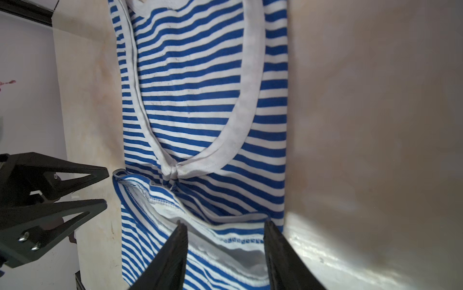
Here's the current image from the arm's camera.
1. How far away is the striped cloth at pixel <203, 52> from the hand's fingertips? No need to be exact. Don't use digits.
Twelve centimetres.
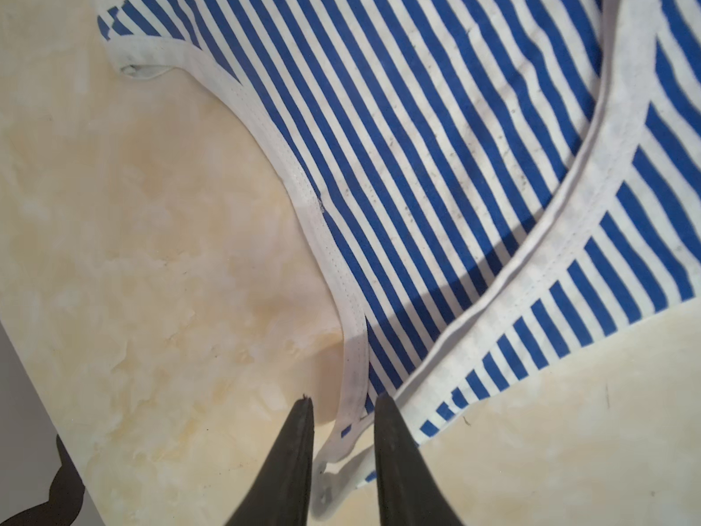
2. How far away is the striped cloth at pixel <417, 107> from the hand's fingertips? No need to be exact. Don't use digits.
Twelve centimetres.
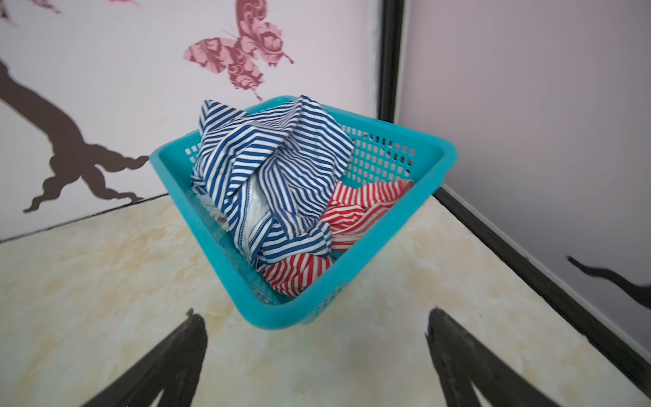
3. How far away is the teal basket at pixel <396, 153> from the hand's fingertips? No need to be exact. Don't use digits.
Twenty-six centimetres.
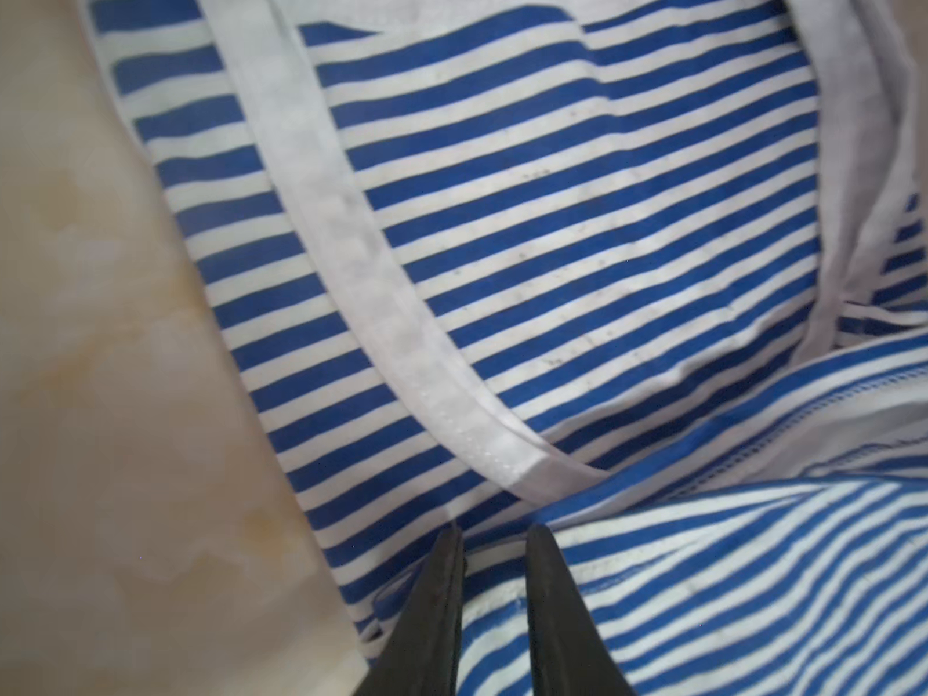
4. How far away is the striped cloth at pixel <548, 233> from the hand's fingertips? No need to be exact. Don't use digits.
Eight centimetres.
